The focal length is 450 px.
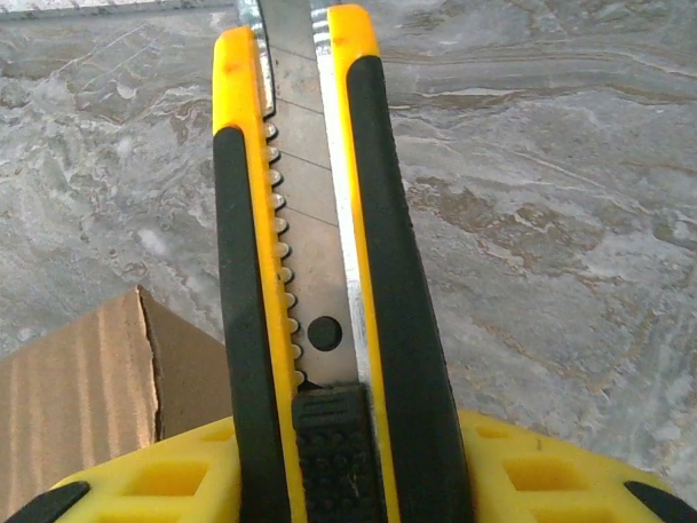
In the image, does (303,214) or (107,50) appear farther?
(107,50)

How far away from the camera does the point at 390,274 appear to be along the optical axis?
6.7cm

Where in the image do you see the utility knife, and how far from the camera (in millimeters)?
(361, 334), 72 millimeters

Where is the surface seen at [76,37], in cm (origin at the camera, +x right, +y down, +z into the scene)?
(-29.6, -24.4, 48.5)

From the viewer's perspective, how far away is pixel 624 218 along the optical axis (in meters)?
0.26

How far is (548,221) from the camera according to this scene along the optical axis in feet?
0.89

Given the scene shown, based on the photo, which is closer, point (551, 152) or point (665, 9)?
point (551, 152)

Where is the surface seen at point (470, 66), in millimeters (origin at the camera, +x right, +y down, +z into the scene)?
(92, -147, 336)

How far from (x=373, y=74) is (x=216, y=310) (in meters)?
0.25

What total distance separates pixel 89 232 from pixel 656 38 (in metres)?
0.44

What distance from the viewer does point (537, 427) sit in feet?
0.74

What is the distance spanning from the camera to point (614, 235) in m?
0.26

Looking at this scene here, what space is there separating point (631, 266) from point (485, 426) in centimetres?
21.4

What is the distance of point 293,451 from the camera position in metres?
0.07

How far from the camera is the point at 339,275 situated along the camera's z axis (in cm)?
7.5

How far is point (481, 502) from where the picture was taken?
6.3 centimetres

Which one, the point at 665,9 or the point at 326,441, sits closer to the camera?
the point at 326,441
